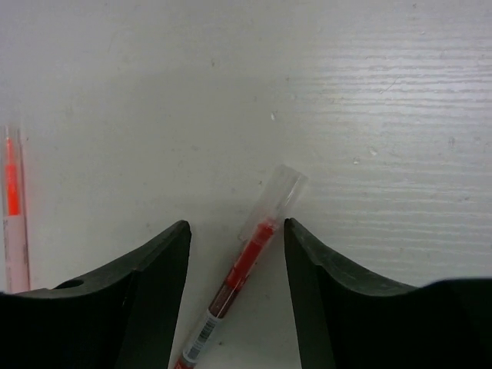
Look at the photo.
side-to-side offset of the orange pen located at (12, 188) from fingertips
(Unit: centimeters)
13.6 centimeters left
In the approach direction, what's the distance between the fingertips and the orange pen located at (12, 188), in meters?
roughly 0.035 meters
